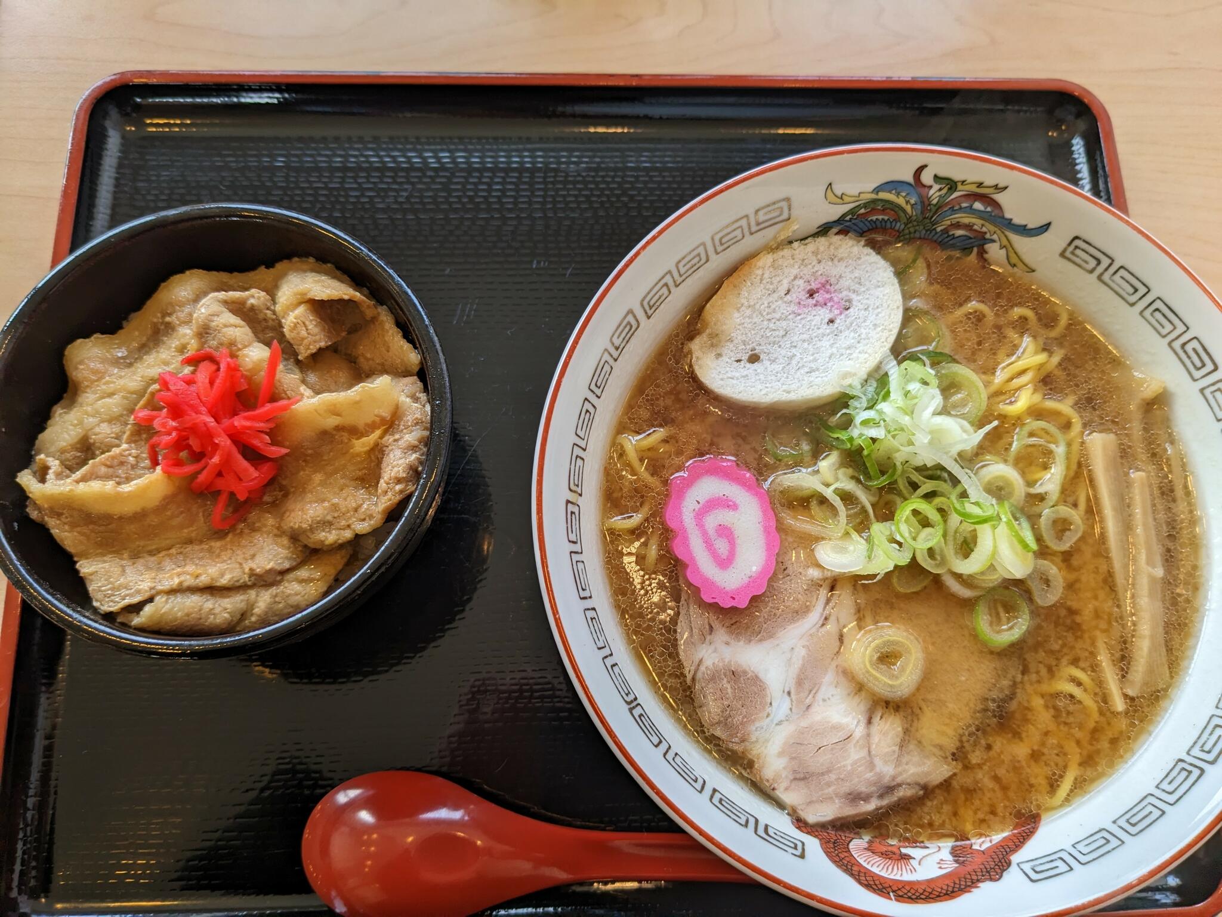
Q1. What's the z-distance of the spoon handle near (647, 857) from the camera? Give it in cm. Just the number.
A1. 22.3

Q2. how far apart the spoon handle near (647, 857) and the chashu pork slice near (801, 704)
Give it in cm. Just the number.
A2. 6.1

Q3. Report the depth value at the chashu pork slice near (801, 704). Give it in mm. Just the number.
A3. 245

